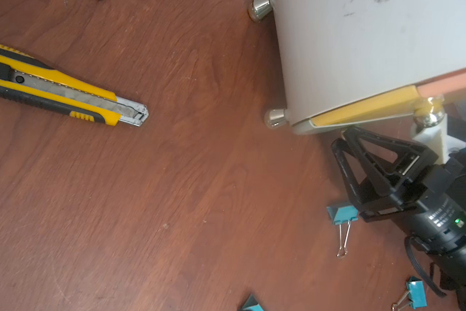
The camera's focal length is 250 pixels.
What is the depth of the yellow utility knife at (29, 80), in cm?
18.5
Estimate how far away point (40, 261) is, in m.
0.212
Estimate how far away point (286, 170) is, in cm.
33.5
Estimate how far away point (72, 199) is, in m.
0.222
